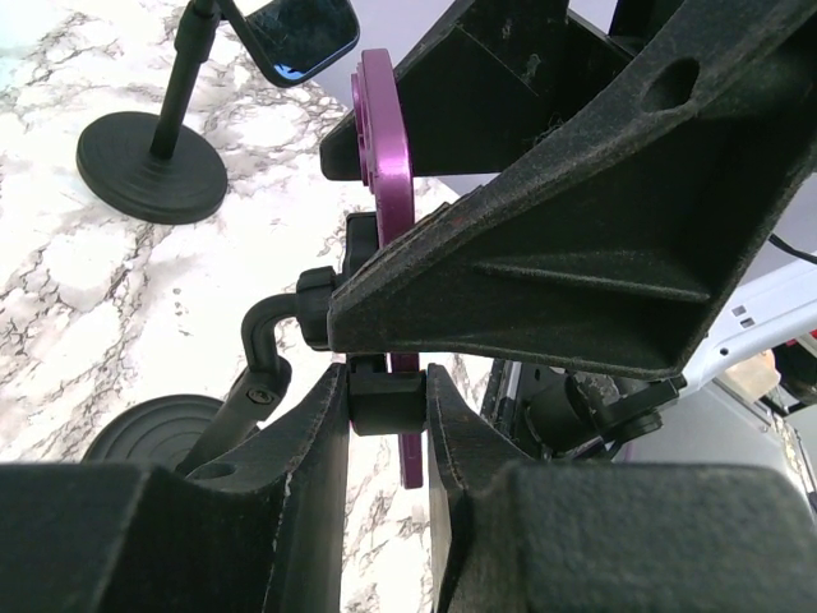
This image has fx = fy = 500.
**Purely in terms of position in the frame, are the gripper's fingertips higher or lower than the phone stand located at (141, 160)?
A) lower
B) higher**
A) lower

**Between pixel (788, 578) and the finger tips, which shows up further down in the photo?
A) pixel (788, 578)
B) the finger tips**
A) pixel (788, 578)

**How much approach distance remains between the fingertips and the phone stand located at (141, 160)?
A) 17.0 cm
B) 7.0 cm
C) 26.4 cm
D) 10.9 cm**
C) 26.4 cm

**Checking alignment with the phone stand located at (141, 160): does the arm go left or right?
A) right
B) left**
B) left

